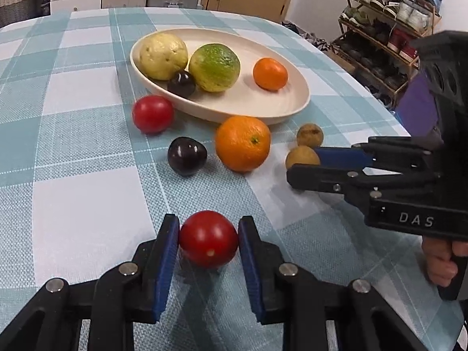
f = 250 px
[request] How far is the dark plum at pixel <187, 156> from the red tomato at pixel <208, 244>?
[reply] around 64 mm
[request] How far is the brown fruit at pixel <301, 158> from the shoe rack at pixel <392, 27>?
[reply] around 1739 mm
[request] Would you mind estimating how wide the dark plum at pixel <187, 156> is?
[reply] around 26 mm
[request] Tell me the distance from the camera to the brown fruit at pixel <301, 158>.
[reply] around 177 mm
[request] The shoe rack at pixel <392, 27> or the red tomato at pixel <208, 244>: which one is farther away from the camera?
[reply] the shoe rack
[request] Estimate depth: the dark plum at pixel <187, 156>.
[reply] around 158 mm
